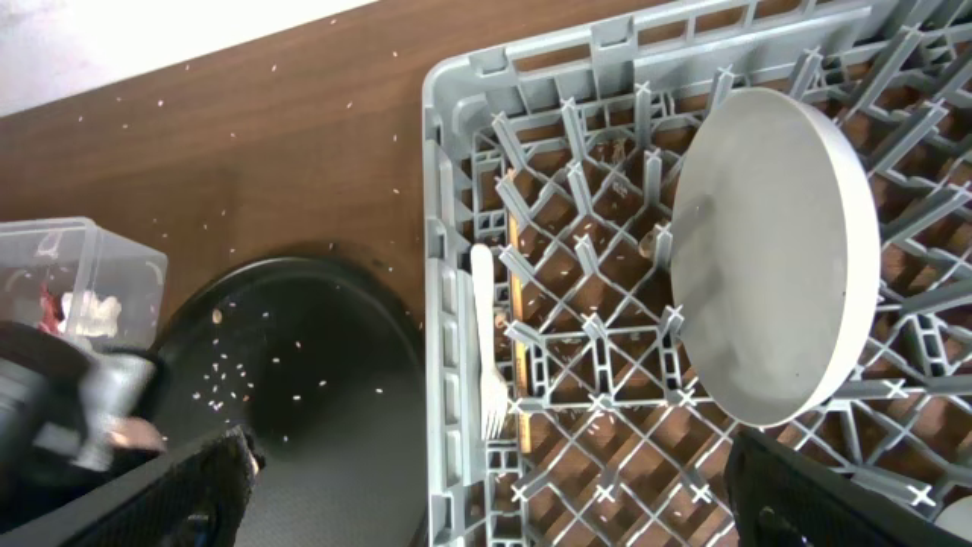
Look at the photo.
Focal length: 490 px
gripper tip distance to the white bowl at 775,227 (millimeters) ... 226
